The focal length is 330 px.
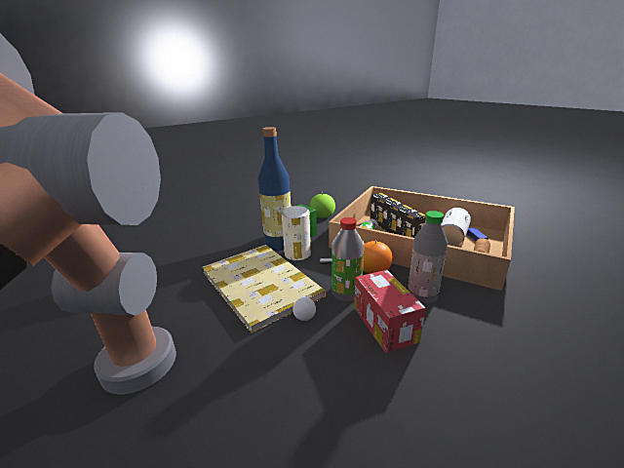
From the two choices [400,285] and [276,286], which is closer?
[400,285]

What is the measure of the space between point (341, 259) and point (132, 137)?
43.1cm

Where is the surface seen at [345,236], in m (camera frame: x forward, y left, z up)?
(0.609, -0.063, -0.005)

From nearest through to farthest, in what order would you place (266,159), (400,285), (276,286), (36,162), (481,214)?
(36,162)
(400,285)
(276,286)
(266,159)
(481,214)

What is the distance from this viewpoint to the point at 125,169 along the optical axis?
0.813 feet

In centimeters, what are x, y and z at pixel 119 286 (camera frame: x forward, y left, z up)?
(41.1, 24.2, -6.6)

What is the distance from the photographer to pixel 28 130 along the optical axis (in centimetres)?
22.1

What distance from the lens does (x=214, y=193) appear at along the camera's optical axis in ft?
4.122

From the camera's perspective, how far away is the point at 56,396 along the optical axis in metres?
0.485

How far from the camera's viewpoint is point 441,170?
1441mm

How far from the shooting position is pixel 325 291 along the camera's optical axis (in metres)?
0.668

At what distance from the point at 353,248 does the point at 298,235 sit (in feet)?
0.630

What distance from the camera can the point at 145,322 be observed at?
0.491 meters

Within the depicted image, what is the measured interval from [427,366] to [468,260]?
0.271 meters

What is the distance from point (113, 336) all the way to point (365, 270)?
0.480 meters

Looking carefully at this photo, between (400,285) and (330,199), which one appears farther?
(330,199)

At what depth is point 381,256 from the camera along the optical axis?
0.699 m
